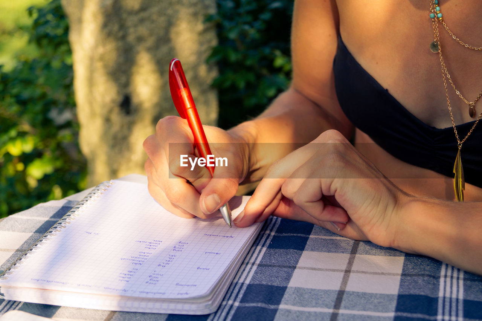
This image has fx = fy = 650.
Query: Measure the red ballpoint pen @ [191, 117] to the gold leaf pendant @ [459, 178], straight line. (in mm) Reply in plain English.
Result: Roughly 210 millimeters in a straight line.
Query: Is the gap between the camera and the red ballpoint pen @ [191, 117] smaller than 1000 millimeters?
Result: yes
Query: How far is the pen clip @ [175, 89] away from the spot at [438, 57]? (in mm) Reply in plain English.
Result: It's about 210 millimeters.
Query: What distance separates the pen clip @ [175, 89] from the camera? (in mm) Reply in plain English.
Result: Estimated at 509 millimeters.
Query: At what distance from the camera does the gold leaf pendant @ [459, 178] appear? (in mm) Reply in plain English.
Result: The camera is 495 millimeters from the gold leaf pendant @ [459, 178].
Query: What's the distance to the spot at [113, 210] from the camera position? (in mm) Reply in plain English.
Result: Depth: 503 millimeters.
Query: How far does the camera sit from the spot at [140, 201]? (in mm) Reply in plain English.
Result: 524 millimeters, roughly.
